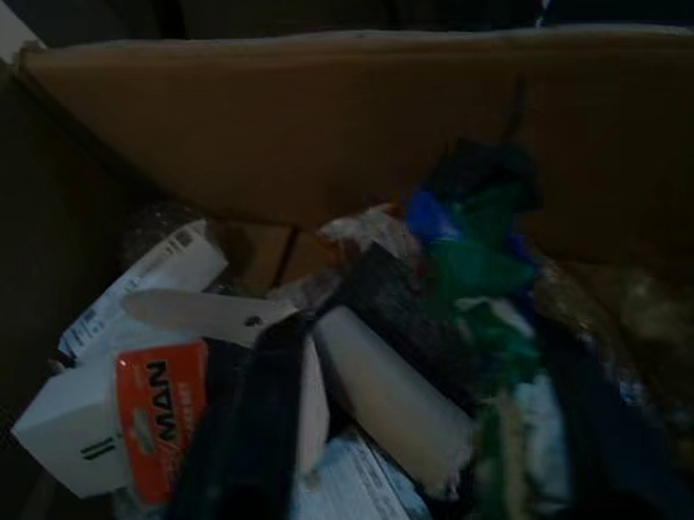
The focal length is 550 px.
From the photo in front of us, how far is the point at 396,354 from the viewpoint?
0.240m

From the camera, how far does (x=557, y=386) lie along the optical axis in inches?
2.94

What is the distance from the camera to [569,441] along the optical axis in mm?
70

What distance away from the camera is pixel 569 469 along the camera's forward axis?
2.74 inches

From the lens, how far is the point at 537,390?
0.257ft

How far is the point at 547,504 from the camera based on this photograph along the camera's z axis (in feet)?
0.240

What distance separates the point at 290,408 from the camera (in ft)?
0.252

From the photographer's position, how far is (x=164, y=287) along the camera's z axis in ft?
1.034

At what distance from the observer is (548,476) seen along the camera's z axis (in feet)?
0.242
